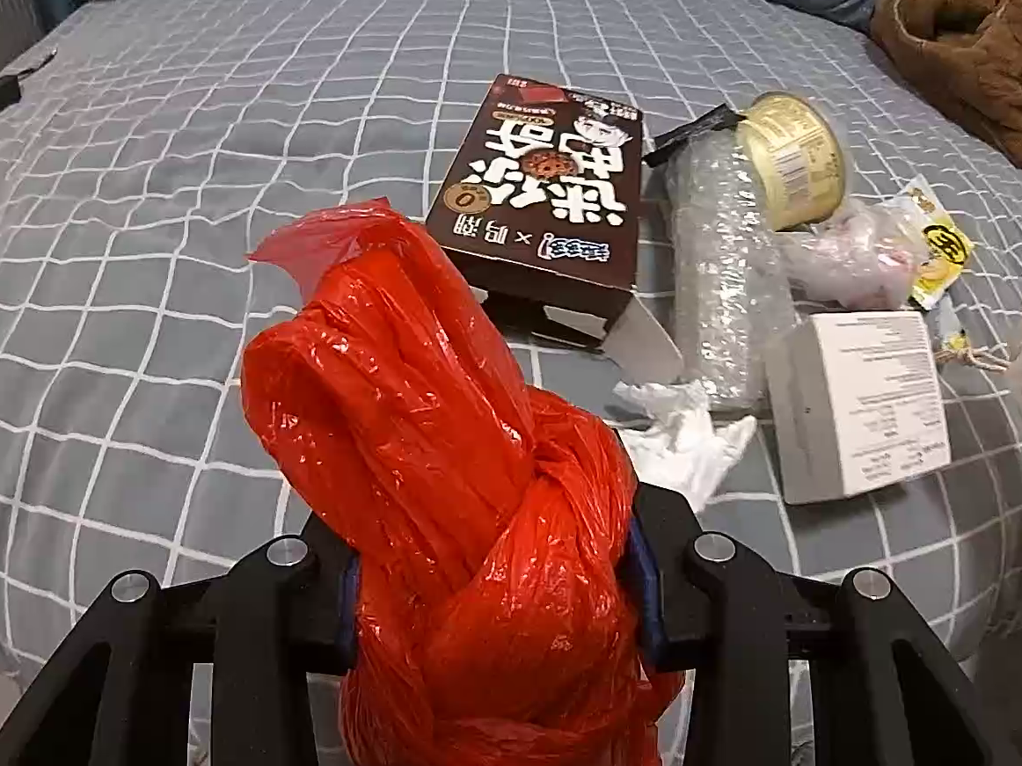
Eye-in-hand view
The yellow-labelled plastic tub located at (794, 167) sits, compared with the knotted red plastic bag located at (451, 492), to the right in the photo.
For the brown biscuit box located at (548, 202) versus the crumpled tissue in the camera frame, the vertical direction is up.
direction to move the brown biscuit box located at (548, 202) to reach the white carton located at (865, 404), left or right: right
In the frame, the crumpled tissue relative to the white carton located at (865, 404) is on the left.
the depth move for the yellow-labelled plastic tub located at (794, 167) to reach the knotted red plastic bag located at (451, 492), relative to the camera, is closer
